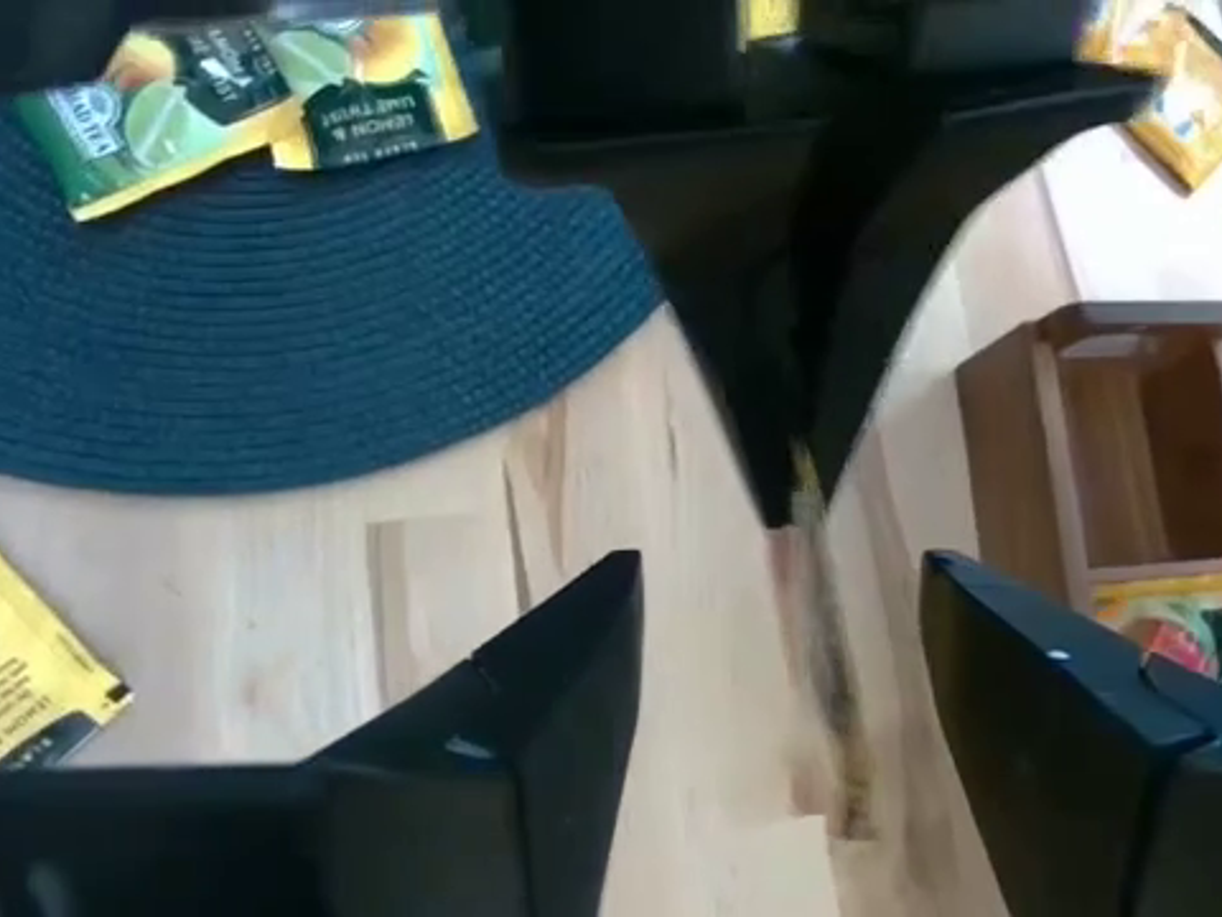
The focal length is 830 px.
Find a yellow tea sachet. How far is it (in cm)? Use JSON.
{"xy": [372, 75], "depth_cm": 28.2}
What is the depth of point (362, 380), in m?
0.265
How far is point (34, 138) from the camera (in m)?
0.257
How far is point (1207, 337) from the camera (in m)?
0.276
